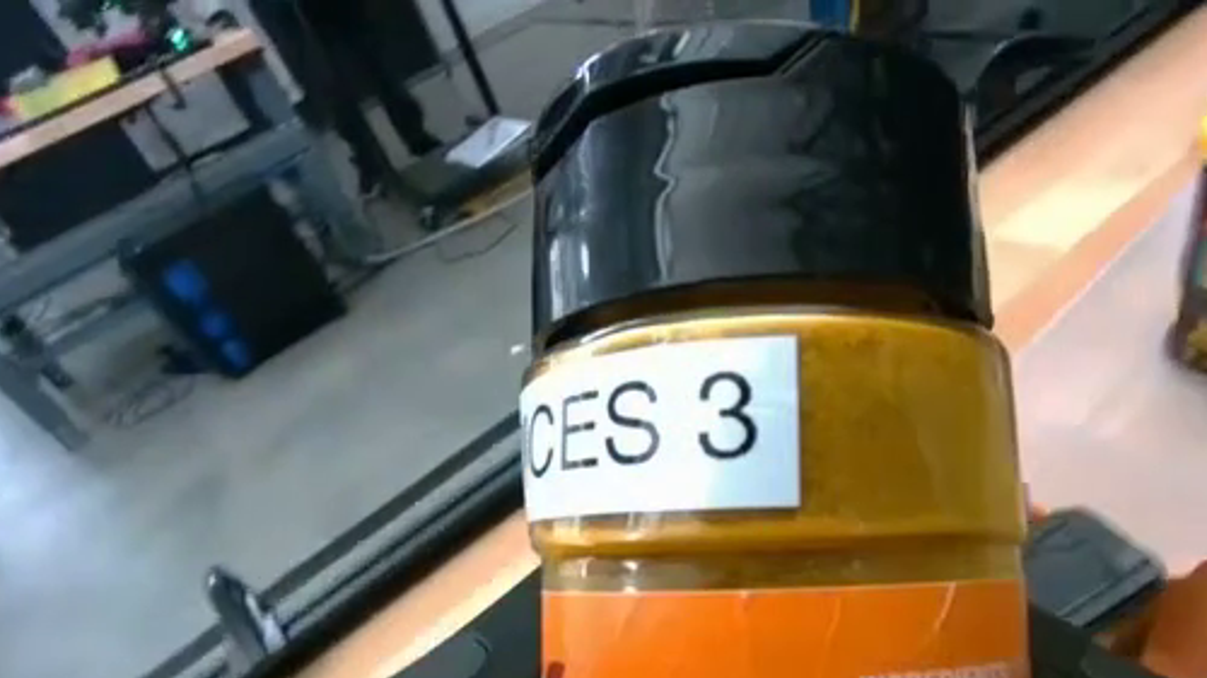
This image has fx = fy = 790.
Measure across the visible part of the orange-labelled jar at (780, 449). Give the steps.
Actual size ≈ 4.0 cm
Endpoints: (524, 462), (1013, 438)
Size in the image = √((1013 - 524)² + (462 - 438)²) = 490 px
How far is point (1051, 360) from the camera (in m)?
0.374
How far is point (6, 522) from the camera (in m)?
2.401
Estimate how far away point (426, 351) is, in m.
2.385
